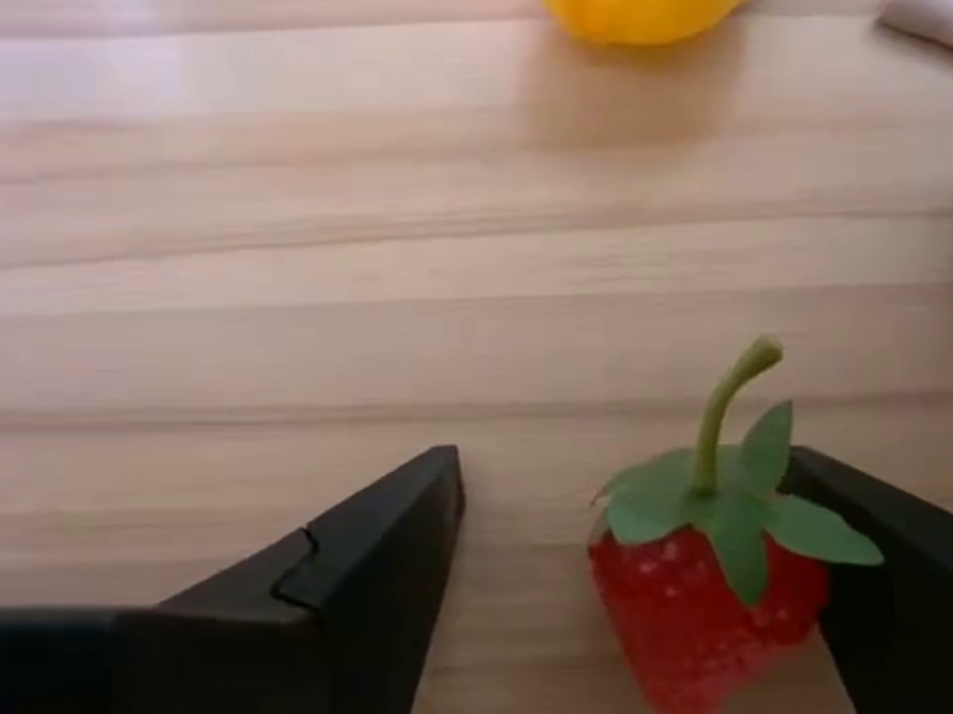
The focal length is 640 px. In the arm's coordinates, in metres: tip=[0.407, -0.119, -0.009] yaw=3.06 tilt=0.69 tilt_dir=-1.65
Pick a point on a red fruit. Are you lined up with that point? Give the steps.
Red fruit: pixel (701, 641)
Where the gripper would land if lowered straight down: (630, 471)
Error right in the image ≈ 0.005 m
Error up in the image ≈ -0.025 m
Image right, in the arm's axes = (cos(yaw), sin(yaw)) = (cos(3.06), sin(3.06)) = (-0.997, 0.082)
Image up, in the arm's axes = (-sin(yaw), cos(yaw)) = (-0.082, -0.997)
Move = error right · image right + error up · image up = 0.005 · (-0.997, 0.082) + (-0.025) · (-0.082, -0.997) = (-0.003, 0.025) m
Goal = tip + move = (0.407, -0.119) + (-0.003, 0.025) = (0.404, -0.094) m
Length of the move = √((-0.003)² + 0.025²) = 0.025 m
Lined up (within 0.02 m)? 0.025 ≥ 0.02, so no
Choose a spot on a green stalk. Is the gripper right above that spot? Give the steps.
Green stalk: pixel (705, 473)
Where the gripper would land if lowered straight down: (630, 471)
Error right in the image ≈ 0.006 m
Error up in the image ≈ -0.005 m
Image right, in the arm's axes = (cos(yaw), sin(yaw)) = (cos(3.06), sin(3.06)) = (-0.997, 0.082)
Image up, in the arm's axes = (-sin(yaw), cos(yaw)) = (-0.082, -0.997)
Move = error right · image right + error up · image up = 0.006 · (-0.997, 0.082) + (-0.005) · (-0.082, -0.997) = (-0.006, 0.005) m
Goal = tip + move = (0.407, -0.119) + (-0.006, 0.005) = (0.401, -0.114) m
Length of the move = √((-0.006)² + 0.005²) = 0.008 m
Lined up (within 0.02 m)? 0.008 < 0.02, so yes
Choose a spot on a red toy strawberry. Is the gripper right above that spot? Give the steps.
Red toy strawberry: pixel (711, 548)
Where the gripper would land if lowered straight down: (630, 471)
Error right in the image ≈ 0.006 m
Error up in the image ≈ -0.015 m
Image right, in the arm's axes = (cos(yaw), sin(yaw)) = (cos(3.06), sin(3.06)) = (-0.997, 0.082)
Image up, in the arm's axes = (-sin(yaw), cos(yaw)) = (-0.082, -0.997)
Move = error right · image right + error up · image up = 0.006 · (-0.997, 0.082) + (-0.015) · (-0.082, -0.997) = (-0.005, 0.015) m
Goal = tip + move = (0.407, -0.119) + (-0.005, 0.015) = (0.402, -0.104) m
Length of the move = √((-0.005)² + 0.015²) = 0.016 m
Lined up (within 0.02 m)? 0.016 < 0.02, so yes
